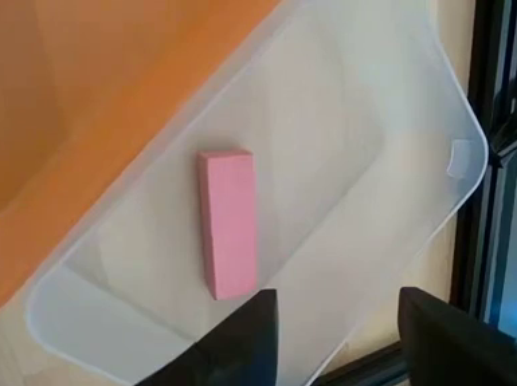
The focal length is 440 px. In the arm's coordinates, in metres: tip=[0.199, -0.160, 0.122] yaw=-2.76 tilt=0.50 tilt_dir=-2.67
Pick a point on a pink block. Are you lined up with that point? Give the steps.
Pink block: at (227, 168)
Spot straight below the gripper: (190, 206)
Gap right in the picture ≈ 0.015 m
Gap up in the picture ≈ 0.020 m
Picture right, in the arm's axes = (cos(yaw), sin(yaw)) = (cos(-2.76), sin(-2.76)) = (-0.928, -0.372)
Picture up, in the arm's axes = (-sin(yaw), cos(yaw)) = (0.372, -0.928)
Move = gap right * picture right + gap up * picture up = 0.015 * (-0.928, -0.372) + 0.020 * (0.372, -0.928) = (-0.006, -0.024) m
New position = tip + move = (0.199, -0.160) + (-0.006, -0.024) = (0.193, -0.184) m
Distance to move = sqrt((-0.006)^2 + (-0.024)^2) = 0.025 m
Lined up (within 0.02 m)? 0.025 >= 0.02, so no
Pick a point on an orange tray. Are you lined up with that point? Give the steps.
Orange tray: at (27, 89)
Spot straight below the gripper: (190, 206)
Gap right in the picture ≈ -0.062 m
Gap up in the picture ≈ 0.055 m
Picture right, in the arm's axes = (cos(yaw), sin(yaw)) = (cos(-2.76), sin(-2.76)) = (-0.928, -0.372)
Picture up, in the arm's axes = (-sin(yaw), cos(yaw)) = (0.372, -0.928)
Move = gap right * picture right + gap up * picture up = -0.062 * (-0.928, -0.372) + 0.055 * (0.372, -0.928) = (0.078, -0.028) m
New position = tip + move = (0.199, -0.160) + (0.078, -0.028) = (0.277, -0.188) m
Distance to move = sqrt(0.078^2 + (-0.028)^2) = 0.083 m
Lined up (within 0.02 m)? 0.083 >= 0.02, so no
